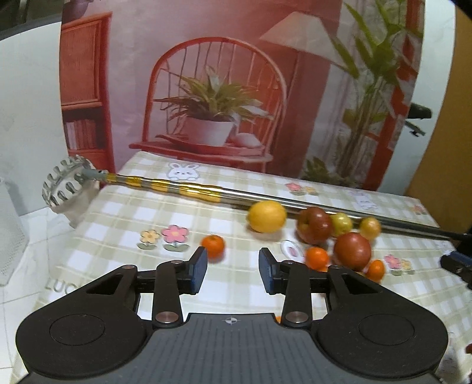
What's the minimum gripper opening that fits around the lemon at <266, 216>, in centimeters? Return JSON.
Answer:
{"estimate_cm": 6.3}
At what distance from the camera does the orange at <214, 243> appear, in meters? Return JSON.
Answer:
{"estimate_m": 0.298}
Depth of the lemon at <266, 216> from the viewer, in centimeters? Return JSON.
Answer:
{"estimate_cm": 33.6}
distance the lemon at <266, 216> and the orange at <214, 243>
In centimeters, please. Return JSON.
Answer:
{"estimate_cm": 9.2}
